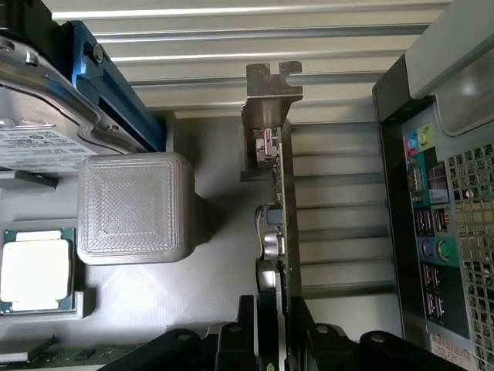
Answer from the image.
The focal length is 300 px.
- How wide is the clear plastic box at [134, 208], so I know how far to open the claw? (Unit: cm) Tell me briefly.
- Something like 2.9 cm.
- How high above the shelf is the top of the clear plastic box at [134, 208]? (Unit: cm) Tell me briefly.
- Its top is 14.4 cm up.
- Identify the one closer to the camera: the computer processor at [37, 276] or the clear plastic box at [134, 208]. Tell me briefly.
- The clear plastic box, I think.
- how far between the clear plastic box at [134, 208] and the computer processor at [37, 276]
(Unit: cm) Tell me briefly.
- Approximately 16.7 cm.
